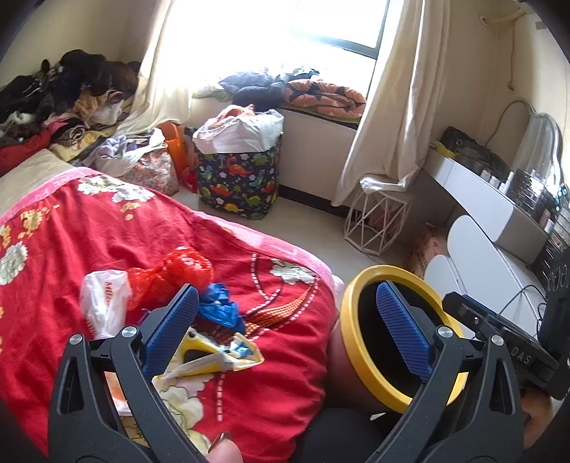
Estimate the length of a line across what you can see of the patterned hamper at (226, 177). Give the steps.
True size: about 48.9 cm
Edge pixels: (197, 178), (278, 176)
Apparent size = sqrt((278 - 197)^2 + (178 - 176)^2) = 81 px
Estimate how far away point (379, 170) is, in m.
1.21
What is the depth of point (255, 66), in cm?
139.4
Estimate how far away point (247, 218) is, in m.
1.31
